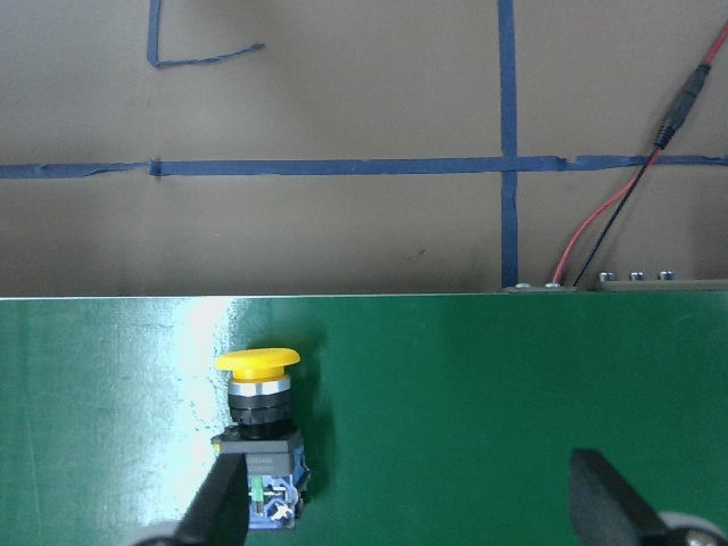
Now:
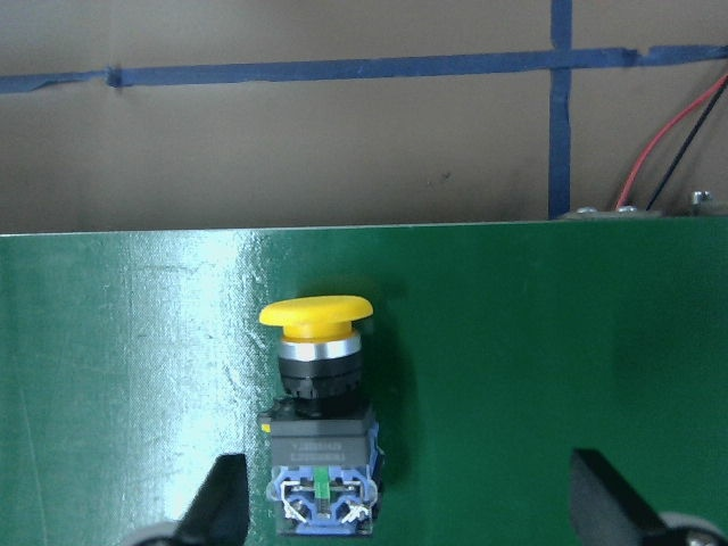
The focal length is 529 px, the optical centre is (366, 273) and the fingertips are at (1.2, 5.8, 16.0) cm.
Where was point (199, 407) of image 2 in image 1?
[169, 435]
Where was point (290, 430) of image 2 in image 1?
[235, 448]
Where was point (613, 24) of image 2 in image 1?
[548, 138]
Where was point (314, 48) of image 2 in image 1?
[318, 150]
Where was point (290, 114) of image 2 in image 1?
[296, 201]
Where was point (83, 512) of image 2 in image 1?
[72, 520]
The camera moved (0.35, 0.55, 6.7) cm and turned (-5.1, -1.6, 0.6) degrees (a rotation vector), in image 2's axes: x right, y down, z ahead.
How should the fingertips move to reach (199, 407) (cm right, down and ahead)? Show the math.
In image 1: (169, 435)
Lens distortion: small
Without the rotation = (169, 435) rotated by (5.1, 1.6, -0.6) degrees = (191, 385)
Parallax in y = 385 - 407 = -22 px
Pixels from centre = 385 - 273 = 112 px
Depth = (focal length * move down - pixels from centre * move ahead) / parallax = (529 * 0.55 - 112 * 6.7) / (-22) = (290.95 - 750.4) / (-22) = -459.45 / (-22) = 20.9 cm
Right of the camera = (x - centre x) * depth / focal length = (199 - 366) * 20.9 / 529 = -6.6 cm
Down from the camera = (y - centre y) * depth / focal length = (407 - 273) * 20.9 / 529 = 5.3 cm
From the fingertips = (right, down, depth) - fingertips = (-6.6, 5.3, 20.9) - (1.2, 5.8, 16.0) = (-7.8, -0.5, 4.9) cm
Between the fingers? no
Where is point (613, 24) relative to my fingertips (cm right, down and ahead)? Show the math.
In image 1: (548, 138)
Lens distortion: small
Without the rotation = (548, 138) rotated by (5.1, 1.6, -0.6) degrees = (568, 83)
Parallax in y = 83 - 24 = 59 px
Pixels from centre = 83 - 273 = -190 px
Depth = (focal length * move down - pixels from centre * move ahead) / parallax = (529 * 0.55 - (-190) * 6.7) / 59 = (290.95 - (-1273)) / 59 = 1563.95 / 59 = 26.5 cm
Right of the camera = (x - centre x) * depth / focal length = (613 - 366) * 26.5 / 529 = 12.4 cm
Down from the camera = (y - centre y) * depth / focal length = (24 - 273) * 26.5 / 529 = -12.5 cm
From the fingertips = (right, down, depth) - fingertips = (12.4, -12.5, 26.5) - (1.2, 5.8, 16.0) = (11.2, -18.3, 10.5) cm
Between the fingers? no
